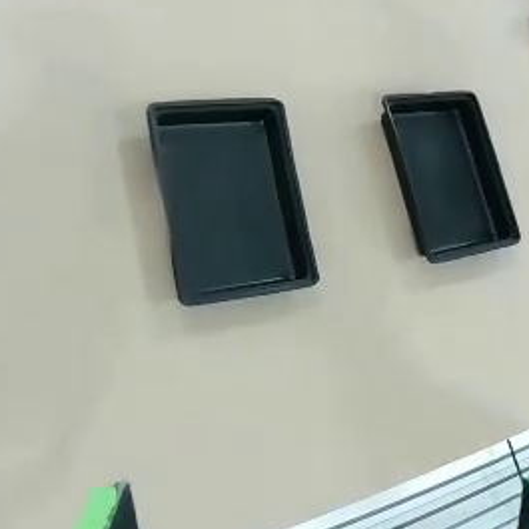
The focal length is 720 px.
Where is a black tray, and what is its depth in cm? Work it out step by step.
Position in the image: (222, 152)
Edges: (166, 207), (298, 183)
Apparent size = sqrt((298 - 166)^2 + (207 - 183)^2) = 134 px
Physical size ≈ 12.9 cm
Depth = focal length * physical size / apparent size = 720 * 12.9 / 134 = 69.3 cm
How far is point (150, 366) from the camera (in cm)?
62.1
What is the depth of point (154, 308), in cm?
63.3
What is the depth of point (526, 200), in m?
0.87
